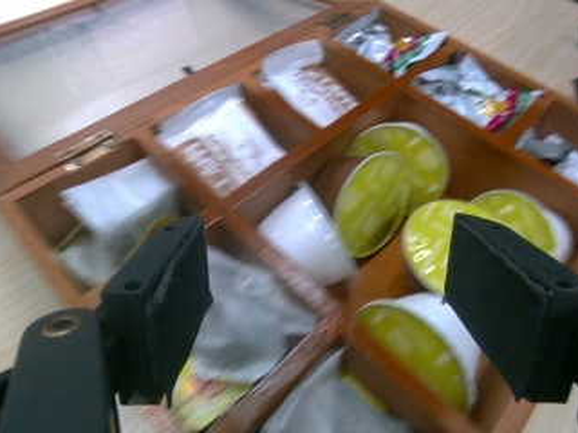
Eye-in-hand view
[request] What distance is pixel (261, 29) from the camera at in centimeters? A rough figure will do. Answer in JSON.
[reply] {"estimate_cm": 31}
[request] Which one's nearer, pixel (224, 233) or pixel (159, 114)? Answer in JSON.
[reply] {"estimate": "pixel (224, 233)"}
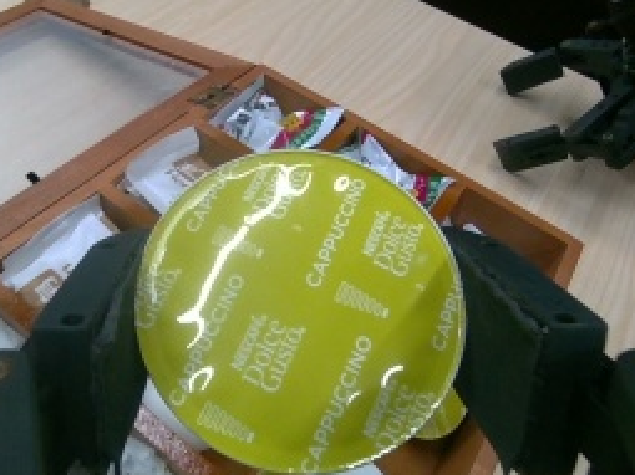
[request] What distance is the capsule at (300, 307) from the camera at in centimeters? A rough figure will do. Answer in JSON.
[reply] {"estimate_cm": 9}
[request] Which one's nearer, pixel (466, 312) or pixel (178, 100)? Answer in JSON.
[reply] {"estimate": "pixel (466, 312)"}
